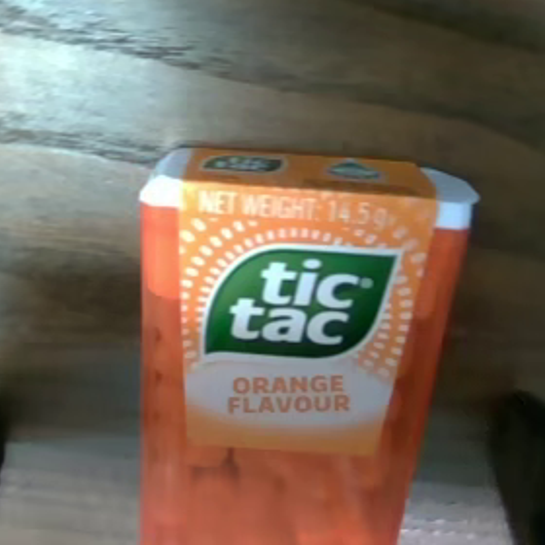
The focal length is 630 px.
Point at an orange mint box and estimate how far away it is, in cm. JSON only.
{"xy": [302, 246], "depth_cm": 6.9}
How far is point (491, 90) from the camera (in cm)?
8.0
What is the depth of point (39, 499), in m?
0.10
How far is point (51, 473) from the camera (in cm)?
9.9
